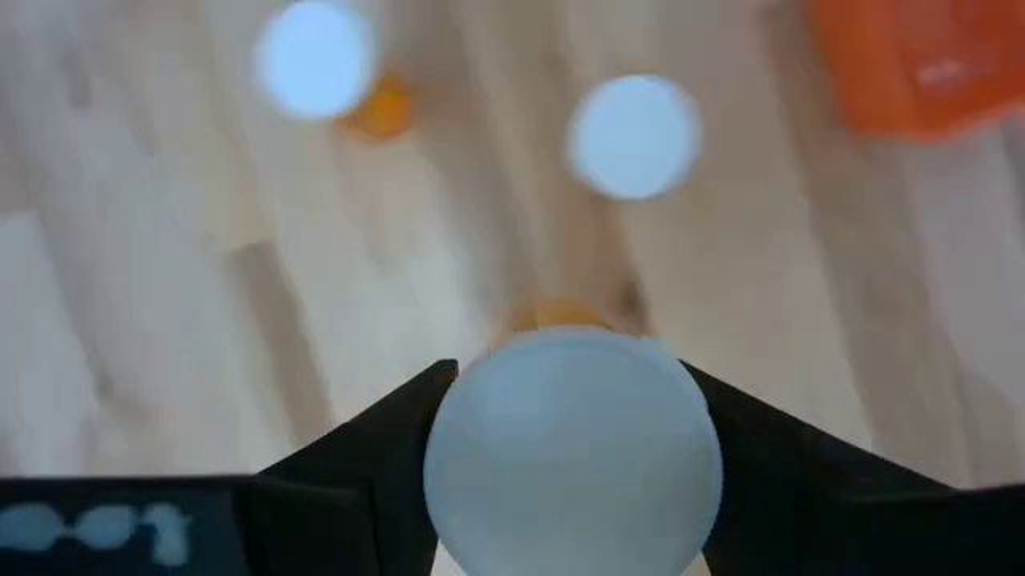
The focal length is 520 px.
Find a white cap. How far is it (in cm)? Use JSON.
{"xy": [574, 458], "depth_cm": 8.1}
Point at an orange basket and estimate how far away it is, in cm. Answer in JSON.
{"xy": [923, 55], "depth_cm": 23.8}
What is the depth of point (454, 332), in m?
0.270
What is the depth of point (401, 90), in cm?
25.4
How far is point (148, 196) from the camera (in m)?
0.276
